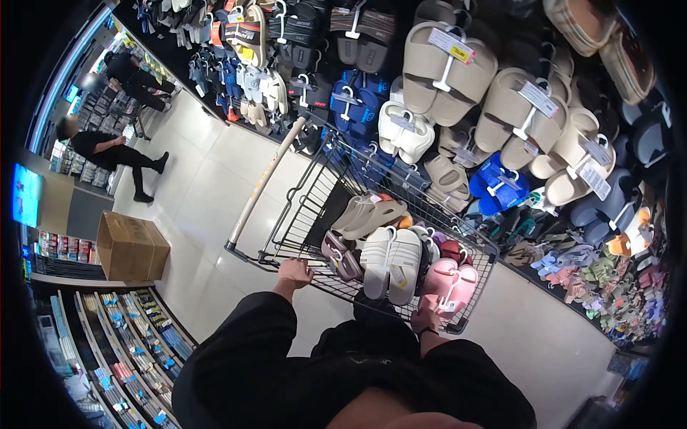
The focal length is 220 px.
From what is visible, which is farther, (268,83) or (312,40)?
(268,83)

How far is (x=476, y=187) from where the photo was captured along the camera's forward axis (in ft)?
2.639

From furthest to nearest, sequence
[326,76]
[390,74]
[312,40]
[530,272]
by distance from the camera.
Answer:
[530,272] > [326,76] > [390,74] > [312,40]

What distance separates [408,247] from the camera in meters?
0.672

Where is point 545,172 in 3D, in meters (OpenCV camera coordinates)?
(0.561, -0.103, 0.431)

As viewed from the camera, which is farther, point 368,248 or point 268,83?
point 268,83

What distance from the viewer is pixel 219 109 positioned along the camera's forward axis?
151.2cm

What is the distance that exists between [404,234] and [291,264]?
374mm

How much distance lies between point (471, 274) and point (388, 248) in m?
0.330

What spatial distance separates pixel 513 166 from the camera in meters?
0.471

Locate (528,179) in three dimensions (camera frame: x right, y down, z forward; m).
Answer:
(0.618, -0.102, 0.564)

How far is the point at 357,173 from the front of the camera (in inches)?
37.09

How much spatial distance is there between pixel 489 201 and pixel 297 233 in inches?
29.60

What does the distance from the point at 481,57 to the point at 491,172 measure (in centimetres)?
48.5

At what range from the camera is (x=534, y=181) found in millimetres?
544

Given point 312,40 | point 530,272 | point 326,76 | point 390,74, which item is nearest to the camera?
point 312,40

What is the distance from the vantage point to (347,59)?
55.2 cm

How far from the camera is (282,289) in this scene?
1.682 feet

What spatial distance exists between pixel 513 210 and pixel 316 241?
2.943 feet

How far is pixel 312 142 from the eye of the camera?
1214mm

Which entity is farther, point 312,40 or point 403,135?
point 403,135

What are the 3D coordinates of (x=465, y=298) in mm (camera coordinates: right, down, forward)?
(424, 326, 666)

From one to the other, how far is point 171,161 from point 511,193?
9.937 feet
